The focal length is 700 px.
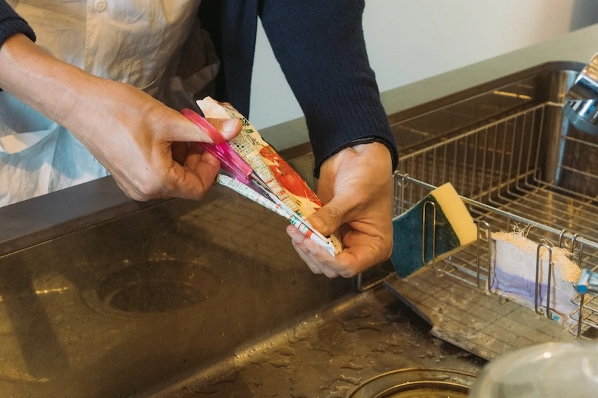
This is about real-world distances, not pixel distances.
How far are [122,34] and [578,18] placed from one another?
7.16 ft

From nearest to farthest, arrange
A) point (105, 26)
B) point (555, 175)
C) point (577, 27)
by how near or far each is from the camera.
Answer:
point (105, 26), point (555, 175), point (577, 27)

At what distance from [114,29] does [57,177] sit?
17 cm

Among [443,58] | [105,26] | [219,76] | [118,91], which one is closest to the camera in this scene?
[118,91]

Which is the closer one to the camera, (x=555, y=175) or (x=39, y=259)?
(x=39, y=259)

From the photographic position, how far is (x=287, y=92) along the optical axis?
1.78 meters

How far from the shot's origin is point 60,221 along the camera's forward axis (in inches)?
22.3

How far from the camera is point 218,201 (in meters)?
0.66

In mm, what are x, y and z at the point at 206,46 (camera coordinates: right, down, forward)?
(-107, -177, 817)

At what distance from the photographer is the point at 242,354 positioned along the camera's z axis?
2.37 feet

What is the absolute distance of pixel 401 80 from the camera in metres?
2.02

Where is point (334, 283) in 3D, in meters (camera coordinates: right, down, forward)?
(0.04, 0.10, 0.79)

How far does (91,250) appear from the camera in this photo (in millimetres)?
591

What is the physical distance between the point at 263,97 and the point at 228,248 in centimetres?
117

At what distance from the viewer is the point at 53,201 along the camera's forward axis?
598 millimetres

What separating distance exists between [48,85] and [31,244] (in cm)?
13

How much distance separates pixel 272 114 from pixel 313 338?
1.14m

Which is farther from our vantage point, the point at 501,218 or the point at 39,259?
the point at 501,218

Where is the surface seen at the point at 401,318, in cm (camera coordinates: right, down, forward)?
(11, 13, 77)

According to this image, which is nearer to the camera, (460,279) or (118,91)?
(118,91)

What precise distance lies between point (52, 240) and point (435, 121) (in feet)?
1.57

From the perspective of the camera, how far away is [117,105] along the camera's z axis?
49 cm

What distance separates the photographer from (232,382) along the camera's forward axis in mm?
686
